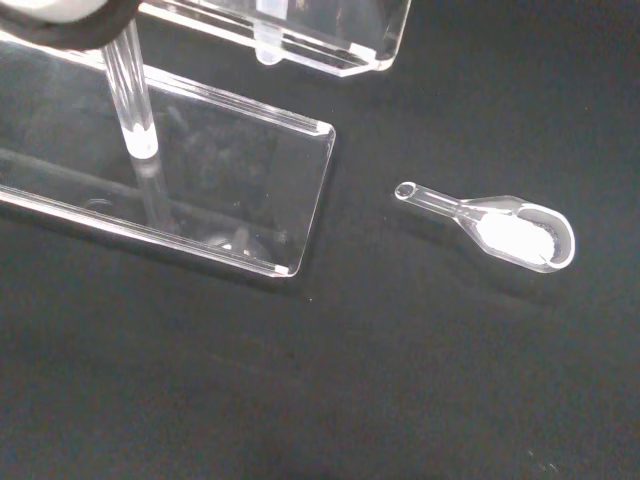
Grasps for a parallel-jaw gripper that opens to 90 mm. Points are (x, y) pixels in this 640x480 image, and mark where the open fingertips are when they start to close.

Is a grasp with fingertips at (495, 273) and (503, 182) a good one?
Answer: Yes

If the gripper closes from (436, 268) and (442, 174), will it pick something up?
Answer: No

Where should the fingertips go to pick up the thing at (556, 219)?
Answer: [[510, 184], [511, 279]]

